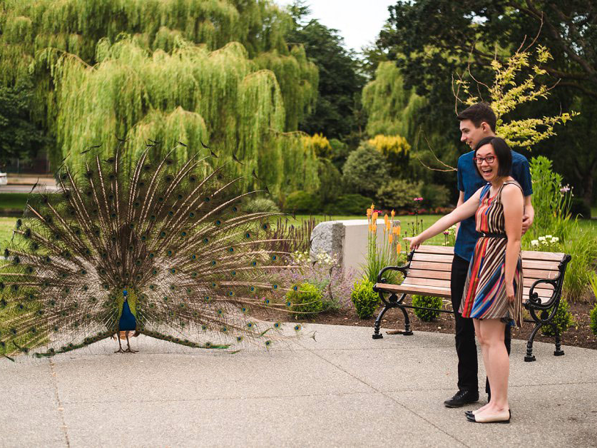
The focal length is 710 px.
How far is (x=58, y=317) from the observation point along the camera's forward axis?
5.94 meters

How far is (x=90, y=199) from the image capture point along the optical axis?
6.35m

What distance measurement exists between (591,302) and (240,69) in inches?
526

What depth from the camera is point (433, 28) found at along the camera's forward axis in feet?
72.7

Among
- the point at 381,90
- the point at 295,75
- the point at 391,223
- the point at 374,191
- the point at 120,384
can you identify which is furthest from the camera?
the point at 381,90

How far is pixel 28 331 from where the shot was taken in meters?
5.84

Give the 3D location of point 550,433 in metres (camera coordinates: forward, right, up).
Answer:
(4.49, 1.58, -1.31)

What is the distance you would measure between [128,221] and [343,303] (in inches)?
140

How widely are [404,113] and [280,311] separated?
95.9 ft

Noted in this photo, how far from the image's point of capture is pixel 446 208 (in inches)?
1267

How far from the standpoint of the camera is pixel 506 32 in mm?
25128

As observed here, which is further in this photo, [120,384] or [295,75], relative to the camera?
[295,75]

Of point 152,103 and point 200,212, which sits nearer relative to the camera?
point 200,212

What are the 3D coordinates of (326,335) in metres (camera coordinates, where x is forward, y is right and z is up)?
(7.61, 0.30, -1.19)

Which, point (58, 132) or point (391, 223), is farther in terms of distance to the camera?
point (58, 132)

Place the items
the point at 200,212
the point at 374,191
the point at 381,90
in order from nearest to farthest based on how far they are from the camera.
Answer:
the point at 200,212
the point at 374,191
the point at 381,90

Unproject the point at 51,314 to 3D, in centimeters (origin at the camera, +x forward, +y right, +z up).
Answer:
(593, -205, -75)

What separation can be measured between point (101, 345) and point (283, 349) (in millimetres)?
1775

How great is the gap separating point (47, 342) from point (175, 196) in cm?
169

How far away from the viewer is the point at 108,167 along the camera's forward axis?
21.2 feet

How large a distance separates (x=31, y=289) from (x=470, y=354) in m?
3.58

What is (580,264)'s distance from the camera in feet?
31.7

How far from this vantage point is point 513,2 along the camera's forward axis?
21891mm
